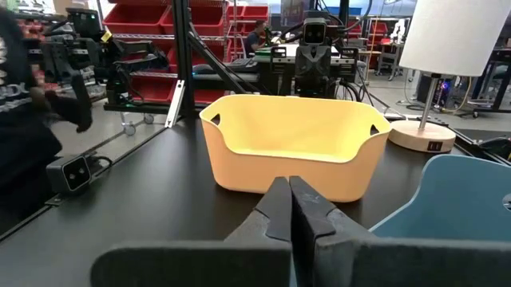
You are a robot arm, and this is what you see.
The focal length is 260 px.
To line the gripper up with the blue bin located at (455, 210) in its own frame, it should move 201 millimetres right and 106 millimetres down.
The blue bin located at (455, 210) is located 266 millimetres from the end effector's fingertips.
